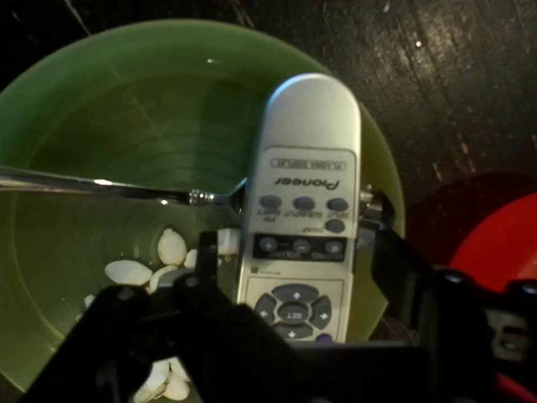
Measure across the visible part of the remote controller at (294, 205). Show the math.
Physical span ≈ 4.1 cm
Endpoints: (245, 201), (358, 212)
Span in the image = √((358 - 245)² + (212 - 201)²) = 114 px
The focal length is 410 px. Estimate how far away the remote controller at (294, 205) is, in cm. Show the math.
Depth = focal length · physical span / span in the image = 410 · 4.1 / 114 = 14.7 cm
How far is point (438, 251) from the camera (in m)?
0.207
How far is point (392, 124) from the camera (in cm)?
18.3
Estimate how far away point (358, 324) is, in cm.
18.0
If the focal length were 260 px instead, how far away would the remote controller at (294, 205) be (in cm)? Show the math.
Depth = focal length · physical span / span in the image = 260 · 4.1 / 114 = 9.4 cm
